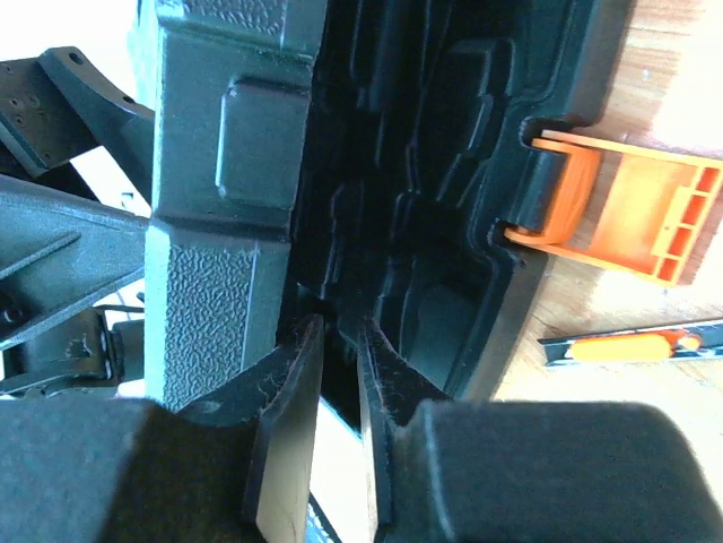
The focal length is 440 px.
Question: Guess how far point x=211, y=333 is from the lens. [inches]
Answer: The depth of point x=211, y=333 is 4.9 inches.

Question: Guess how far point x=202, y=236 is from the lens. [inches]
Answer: The depth of point x=202, y=236 is 4.5 inches.

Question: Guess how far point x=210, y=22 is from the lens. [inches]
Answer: The depth of point x=210, y=22 is 3.9 inches.

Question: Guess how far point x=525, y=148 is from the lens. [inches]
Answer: The depth of point x=525, y=148 is 5.5 inches.

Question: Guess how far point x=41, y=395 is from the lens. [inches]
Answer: The depth of point x=41, y=395 is 14.3 inches.

